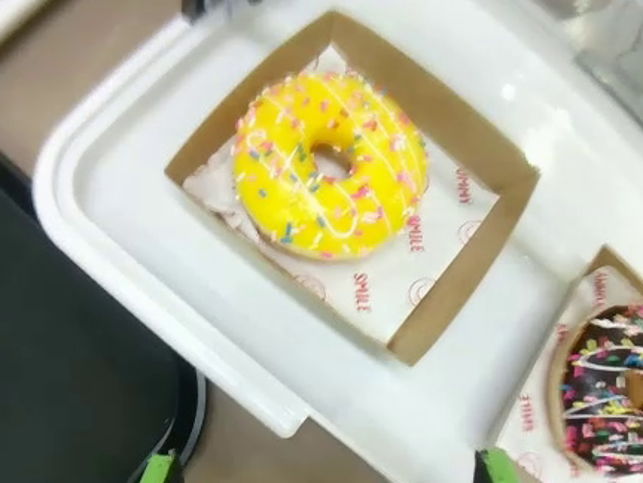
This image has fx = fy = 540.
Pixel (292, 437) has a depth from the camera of 244 millimetres.
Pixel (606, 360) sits 239 millimetres from the camera.
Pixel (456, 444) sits 250 millimetres from the camera.
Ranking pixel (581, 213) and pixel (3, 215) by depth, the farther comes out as pixel (581, 213).
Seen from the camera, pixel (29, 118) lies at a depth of 261 millimetres.
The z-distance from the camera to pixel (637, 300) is 263 millimetres.
